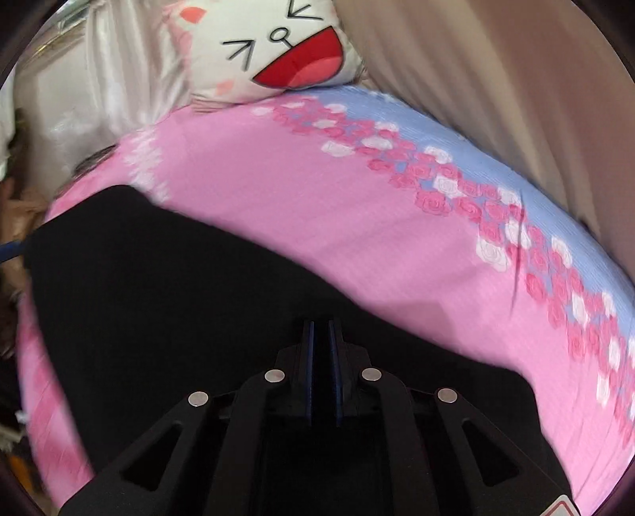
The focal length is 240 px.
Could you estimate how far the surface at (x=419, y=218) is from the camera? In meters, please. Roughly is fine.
It's 0.15 m away.
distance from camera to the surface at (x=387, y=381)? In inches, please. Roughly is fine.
I'd say 3 in.
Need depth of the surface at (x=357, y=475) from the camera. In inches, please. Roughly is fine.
Estimated at 3 in.
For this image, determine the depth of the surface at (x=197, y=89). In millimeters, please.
Close to 334 mm.
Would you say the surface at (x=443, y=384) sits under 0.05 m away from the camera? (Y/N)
N
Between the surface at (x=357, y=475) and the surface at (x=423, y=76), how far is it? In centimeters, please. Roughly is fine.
About 43 cm, straight-line.
